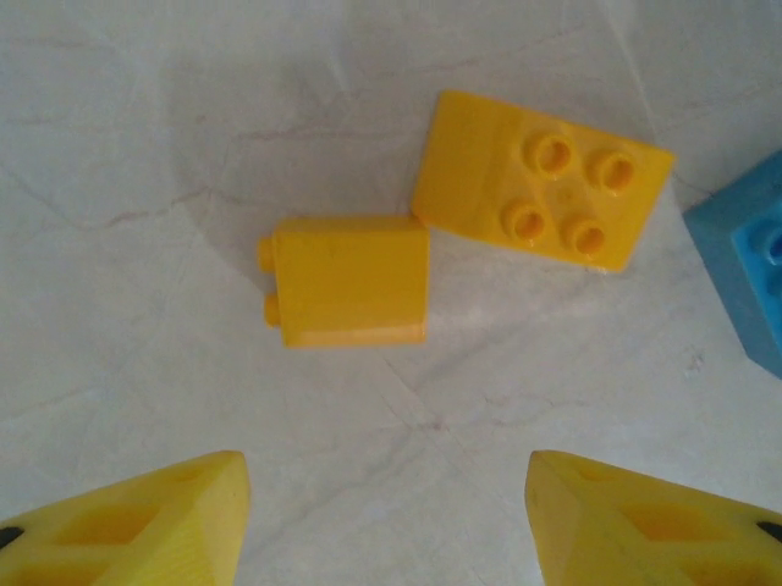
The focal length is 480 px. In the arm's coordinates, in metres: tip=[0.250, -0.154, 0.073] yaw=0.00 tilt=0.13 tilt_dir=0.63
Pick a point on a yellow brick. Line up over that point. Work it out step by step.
Yellow brick: pixel (351, 275)
Where the gripper would land: (365, 341)
Error right in the image ~ -0.004 m
Error up in the image ~ 0.028 m
Image right, in the arm's axes = (cos(yaw), sin(yaw)) = (cos(0.00), sin(0.00)) = (1.000, 0.000)
Image up, in the arm's axes = (-sin(yaw), cos(yaw)) = (0.000, 1.000)
Move = error right * image right + error up * image up = -0.004 * (1.000, 0.000) + 0.028 * (0.000, 1.000) = (-0.004, 0.028) m
Target = tip + move = (0.250, -0.154) + (-0.004, 0.028) = (0.246, -0.126) m
Length of the move = sqrt((-0.004)**2 + 0.028**2) = 0.028 m
Lined up to begin with (within 0.02 m)? 0.028 >= 0.02, so no
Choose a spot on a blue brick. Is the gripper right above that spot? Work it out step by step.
Blue brick: pixel (734, 228)
Where the gripper would land: (365, 341)
Error right in the image ~ 0.094 m
Error up in the image ~ 0.037 m
Image right, in the arm's axes = (cos(yaw), sin(yaw)) = (cos(0.00), sin(0.00)) = (1.000, 0.000)
Image up, in the arm's axes = (-sin(yaw), cos(yaw)) = (0.000, 1.000)
Move = error right * image right + error up * image up = 0.094 * (1.000, 0.000) + 0.037 * (0.000, 1.000) = (0.094, 0.037) m
Target = tip + move = (0.250, -0.154) + (0.094, 0.037) = (0.344, -0.117) m
Length of the move = sqrt(0.094**2 + 0.037**2) = 0.101 m
Lined up (within 0.02 m)? 0.101 >= 0.02, so no
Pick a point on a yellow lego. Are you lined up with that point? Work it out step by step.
Yellow lego: pixel (517, 177)
Where the gripper would land: (365, 341)
Error right in the image ~ 0.034 m
Error up in the image ~ 0.051 m
Image right, in the arm's axes = (cos(yaw), sin(yaw)) = (cos(0.00), sin(0.00)) = (1.000, 0.000)
Image up, in the arm's axes = (-sin(yaw), cos(yaw)) = (0.000, 1.000)
Move = error right * image right + error up * image up = 0.034 * (1.000, 0.000) + 0.051 * (0.000, 1.000) = (0.034, 0.051) m
Target = tip + move = (0.250, -0.154) + (0.034, 0.051) = (0.284, -0.103) m
Length of the move = sqrt(0.034**2 + 0.051**2) = 0.061 m
Lined up (within 0.02 m)? 0.061 >= 0.02, so no
